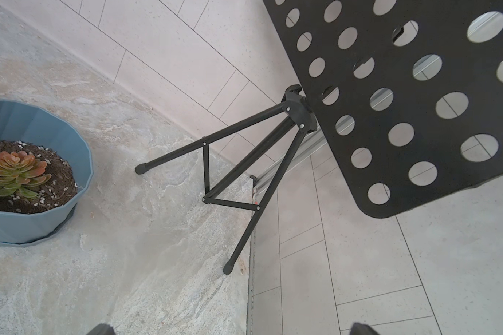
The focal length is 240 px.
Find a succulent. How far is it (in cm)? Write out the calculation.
Location: (16, 169)
Edge pixels: (12, 193), (14, 152)
Size in pixels = √((14 − 12)² + (193 − 152)²) = 41 px
Actual size ≈ 4.6 cm
Distance = focal length × actual size / size in pixels = 240 × 4.6 / 41 = 26.9 cm
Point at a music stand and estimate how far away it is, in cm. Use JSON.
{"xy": [404, 139], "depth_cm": 25.4}
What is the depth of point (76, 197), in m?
0.277
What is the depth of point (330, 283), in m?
0.449
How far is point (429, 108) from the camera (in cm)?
23.8
